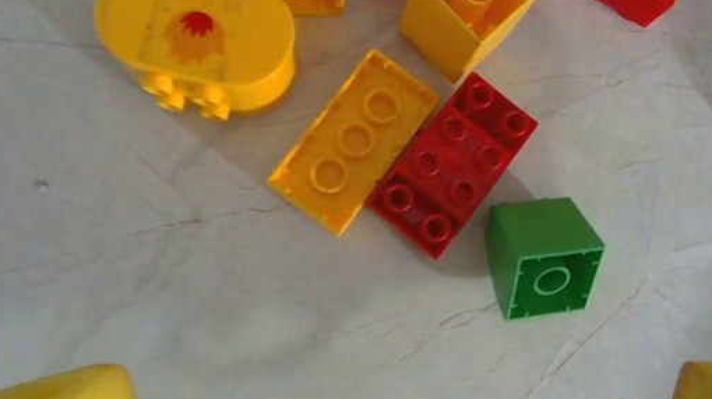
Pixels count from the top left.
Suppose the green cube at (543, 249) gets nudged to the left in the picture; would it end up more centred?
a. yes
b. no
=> a. yes
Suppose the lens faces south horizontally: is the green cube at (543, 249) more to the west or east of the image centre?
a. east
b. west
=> b. west
